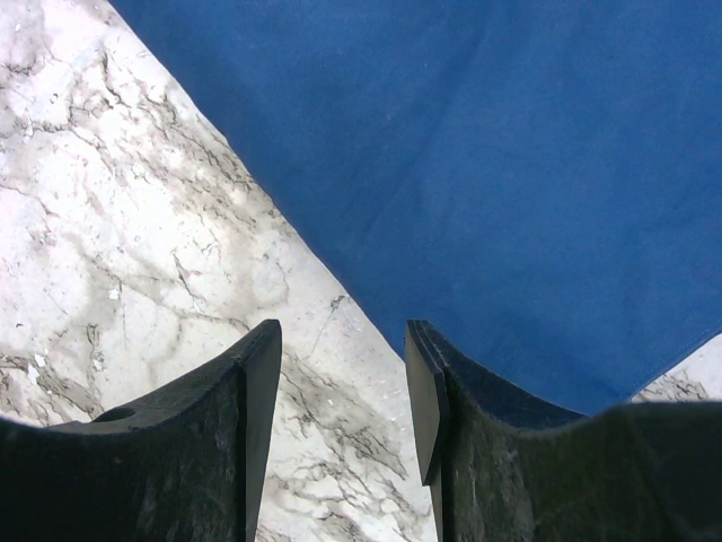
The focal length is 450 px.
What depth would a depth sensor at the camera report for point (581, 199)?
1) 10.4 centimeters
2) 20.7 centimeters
2) 20.7 centimeters

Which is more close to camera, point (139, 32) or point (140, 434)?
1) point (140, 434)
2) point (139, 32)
1) point (140, 434)

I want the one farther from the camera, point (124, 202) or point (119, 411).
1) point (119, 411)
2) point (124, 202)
2) point (124, 202)

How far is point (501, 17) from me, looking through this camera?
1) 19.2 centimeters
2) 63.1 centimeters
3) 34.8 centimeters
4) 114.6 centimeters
1) 19.2 centimeters

